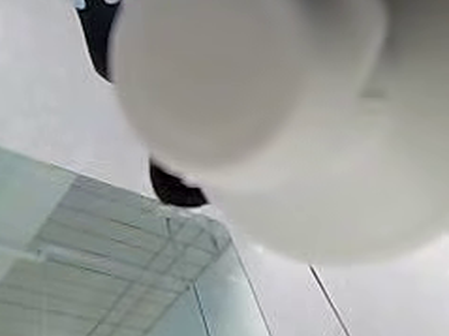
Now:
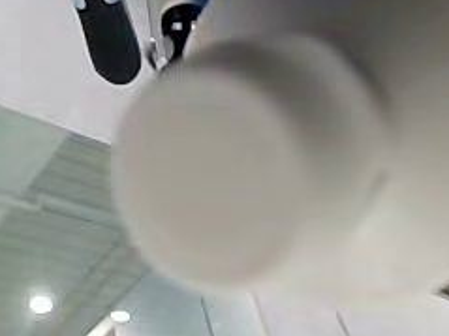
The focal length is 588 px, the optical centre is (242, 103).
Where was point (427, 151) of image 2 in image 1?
moved
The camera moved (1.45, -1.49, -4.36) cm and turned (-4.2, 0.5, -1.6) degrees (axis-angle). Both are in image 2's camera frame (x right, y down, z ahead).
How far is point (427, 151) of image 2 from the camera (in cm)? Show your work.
Match in image 1: it moved, so can't triangulate
Estimated depth: about 8.7 cm
